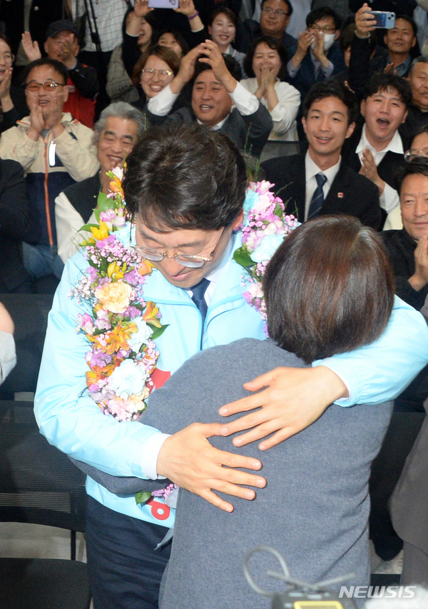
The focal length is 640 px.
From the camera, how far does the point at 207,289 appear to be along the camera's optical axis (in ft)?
5.04

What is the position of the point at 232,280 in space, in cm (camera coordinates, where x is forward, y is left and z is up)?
(148, -4, 6)

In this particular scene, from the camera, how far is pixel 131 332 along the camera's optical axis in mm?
1410

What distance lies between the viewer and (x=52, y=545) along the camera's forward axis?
2.61 metres

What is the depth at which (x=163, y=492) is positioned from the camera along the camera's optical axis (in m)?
1.38

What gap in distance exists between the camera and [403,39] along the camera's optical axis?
5.07 meters

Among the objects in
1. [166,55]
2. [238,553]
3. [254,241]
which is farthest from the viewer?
[166,55]

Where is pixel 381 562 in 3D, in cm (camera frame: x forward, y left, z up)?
(246, -65, -100)

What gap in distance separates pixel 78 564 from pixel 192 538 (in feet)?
3.33

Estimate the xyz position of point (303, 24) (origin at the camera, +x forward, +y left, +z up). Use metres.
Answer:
(5.99, -0.84, 2.64)

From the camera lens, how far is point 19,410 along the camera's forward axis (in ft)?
6.38

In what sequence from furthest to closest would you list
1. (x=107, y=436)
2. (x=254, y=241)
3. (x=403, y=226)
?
(x=403, y=226), (x=254, y=241), (x=107, y=436)

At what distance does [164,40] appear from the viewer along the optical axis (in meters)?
4.68

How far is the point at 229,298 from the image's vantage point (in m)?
1.45

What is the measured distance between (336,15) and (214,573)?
17.8ft

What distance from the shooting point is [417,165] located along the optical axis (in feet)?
9.71

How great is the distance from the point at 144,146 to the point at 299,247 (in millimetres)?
457

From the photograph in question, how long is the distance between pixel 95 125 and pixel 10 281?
3.14ft

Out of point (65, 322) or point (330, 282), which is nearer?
point (330, 282)

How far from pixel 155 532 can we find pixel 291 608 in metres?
0.92

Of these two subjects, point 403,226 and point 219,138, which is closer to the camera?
point 219,138

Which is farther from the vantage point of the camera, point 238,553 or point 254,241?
point 254,241

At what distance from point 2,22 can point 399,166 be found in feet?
12.6
